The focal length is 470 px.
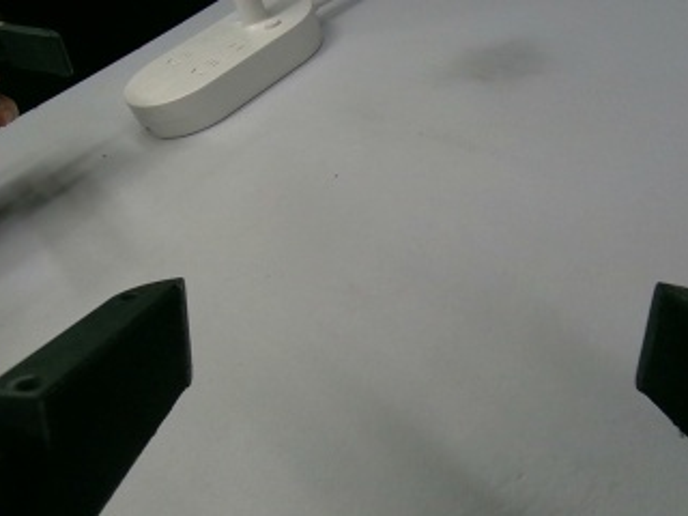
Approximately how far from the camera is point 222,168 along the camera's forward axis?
1.064 ft

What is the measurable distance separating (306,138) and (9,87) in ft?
1.292

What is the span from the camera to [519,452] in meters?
0.154

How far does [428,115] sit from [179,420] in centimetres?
22.2

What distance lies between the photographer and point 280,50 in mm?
375

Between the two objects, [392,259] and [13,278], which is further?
[13,278]

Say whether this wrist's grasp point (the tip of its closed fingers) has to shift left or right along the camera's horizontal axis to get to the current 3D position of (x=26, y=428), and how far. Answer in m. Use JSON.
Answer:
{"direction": "left", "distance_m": 0.053}

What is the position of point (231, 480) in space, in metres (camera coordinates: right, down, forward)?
(-0.043, 0.085, 0.179)

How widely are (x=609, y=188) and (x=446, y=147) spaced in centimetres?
9.1

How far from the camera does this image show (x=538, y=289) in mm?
191

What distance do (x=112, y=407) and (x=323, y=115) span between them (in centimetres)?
29.0

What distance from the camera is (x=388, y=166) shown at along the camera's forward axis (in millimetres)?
273

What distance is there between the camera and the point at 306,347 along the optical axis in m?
0.209

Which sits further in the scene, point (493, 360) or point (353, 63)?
point (353, 63)

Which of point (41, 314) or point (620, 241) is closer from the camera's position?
point (620, 241)

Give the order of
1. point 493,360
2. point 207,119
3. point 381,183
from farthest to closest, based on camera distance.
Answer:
1. point 207,119
2. point 381,183
3. point 493,360

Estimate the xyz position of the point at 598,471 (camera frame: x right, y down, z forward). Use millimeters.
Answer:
(80, 68, 143)

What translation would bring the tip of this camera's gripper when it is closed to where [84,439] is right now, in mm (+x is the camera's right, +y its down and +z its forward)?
(-49, 18, -47)

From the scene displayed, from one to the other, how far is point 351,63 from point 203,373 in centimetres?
26.6

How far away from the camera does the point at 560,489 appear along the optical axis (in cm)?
14.4

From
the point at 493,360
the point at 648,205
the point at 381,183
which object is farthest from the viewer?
the point at 381,183

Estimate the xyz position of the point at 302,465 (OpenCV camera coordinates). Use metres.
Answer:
(-0.015, 0.077, 0.175)

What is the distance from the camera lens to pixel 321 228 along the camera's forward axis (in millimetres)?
255

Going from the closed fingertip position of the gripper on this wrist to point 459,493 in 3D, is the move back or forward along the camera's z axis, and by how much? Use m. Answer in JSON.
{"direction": "forward", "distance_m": 0.040}

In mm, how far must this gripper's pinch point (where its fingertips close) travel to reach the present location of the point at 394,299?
100

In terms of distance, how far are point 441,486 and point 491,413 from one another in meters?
0.031

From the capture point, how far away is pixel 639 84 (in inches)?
9.94
